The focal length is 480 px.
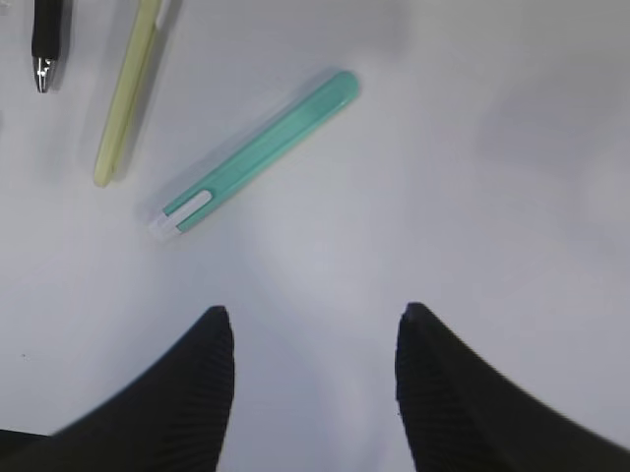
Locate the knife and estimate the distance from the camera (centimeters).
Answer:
(258, 149), 24.3 centimeters

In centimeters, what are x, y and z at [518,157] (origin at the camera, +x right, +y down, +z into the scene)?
(10.8, -3.2, 26.0)

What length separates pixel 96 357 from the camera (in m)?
0.273

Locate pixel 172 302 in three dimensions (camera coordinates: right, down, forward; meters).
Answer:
(-0.080, 0.047, 0.268)

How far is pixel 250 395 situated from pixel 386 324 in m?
0.090

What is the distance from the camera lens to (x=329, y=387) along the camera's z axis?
11.29 inches

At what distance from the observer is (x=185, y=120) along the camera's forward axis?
245mm

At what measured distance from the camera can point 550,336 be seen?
11.27 inches

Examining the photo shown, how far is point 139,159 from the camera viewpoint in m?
0.249

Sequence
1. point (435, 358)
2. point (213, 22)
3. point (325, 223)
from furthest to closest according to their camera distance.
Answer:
point (325, 223) → point (213, 22) → point (435, 358)

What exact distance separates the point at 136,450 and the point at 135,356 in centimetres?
23.1

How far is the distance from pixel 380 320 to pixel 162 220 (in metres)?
0.132

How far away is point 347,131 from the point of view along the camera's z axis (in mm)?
252

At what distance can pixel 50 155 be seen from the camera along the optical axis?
24.6 centimetres

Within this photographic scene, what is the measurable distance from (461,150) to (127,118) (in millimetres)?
171

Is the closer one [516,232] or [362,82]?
[362,82]

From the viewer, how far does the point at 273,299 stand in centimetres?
27.2

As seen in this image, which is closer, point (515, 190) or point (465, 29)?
point (465, 29)
